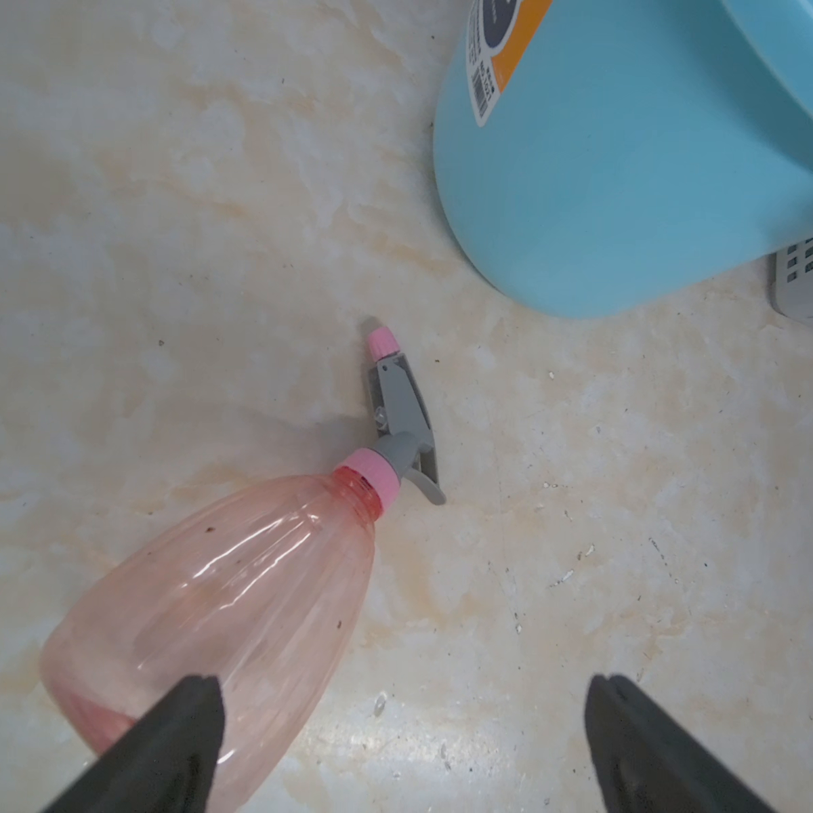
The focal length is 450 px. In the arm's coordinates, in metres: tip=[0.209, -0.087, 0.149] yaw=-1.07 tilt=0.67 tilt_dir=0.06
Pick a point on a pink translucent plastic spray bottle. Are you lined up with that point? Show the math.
Pink translucent plastic spray bottle: pixel (287, 582)
Spot straight below the gripper: (298, 569)
Error right in the picture ≈ -0.011 m
Error up in the picture ≈ 0.004 m
Picture right, in the arm's axes = (cos(yaw), sin(yaw)) = (cos(-1.07), sin(-1.07)) = (0.480, -0.877)
Picture up, in the arm's axes = (-sin(yaw), cos(yaw)) = (0.877, 0.480)
Move = error right × picture right + error up × picture up = -0.011 × (0.480, -0.877) + 0.004 × (0.877, 0.480) = (-0.002, 0.012) m
Target = tip + move = (0.209, -0.087) + (-0.002, 0.012) = (0.207, -0.075) m
Length of the move = √((-0.002)² + 0.012²) = 0.012 m
Lined up (within 0.02 m)? 0.012 < 0.02, so yes
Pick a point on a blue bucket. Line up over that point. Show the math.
Blue bucket: pixel (657, 137)
Spot straight below the gripper: (298, 569)
Error right in the picture ≈ 0.088 m
Error up in the picture ≈ 0.138 m
Picture right, in the arm's axes = (cos(yaw), sin(yaw)) = (cos(-1.07), sin(-1.07)) = (0.480, -0.877)
Picture up, in the arm's axes = (-sin(yaw), cos(yaw)) = (0.877, 0.480)
Move = error right × picture right + error up × picture up = 0.088 × (0.480, -0.877) + 0.138 × (0.877, 0.480) = (0.163, -0.011) m
Target = tip + move = (0.209, -0.087) + (0.163, -0.011) = (0.372, -0.098) m
Length of the move = √(0.163² + (-0.011)²) = 0.163 m
Lined up already (within 0.02 m)? 0.163 ≥ 0.02, so no
